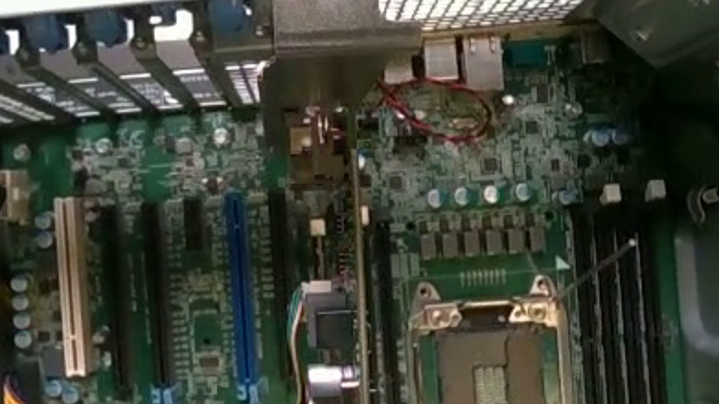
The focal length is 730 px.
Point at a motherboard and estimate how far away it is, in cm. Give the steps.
Position in the image: (168, 245)
Edge pixels: (15, 358), (676, 316)
Size in the image = √((676 − 15)² + (358 − 316)²) = 662 px
Real size ≈ 32.0 cm
Depth = focal length × real size / size in the image = 730 × 32.0 / 662 = 35.3 cm
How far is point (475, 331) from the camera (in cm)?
34.5
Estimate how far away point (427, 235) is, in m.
0.34
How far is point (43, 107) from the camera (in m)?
0.32
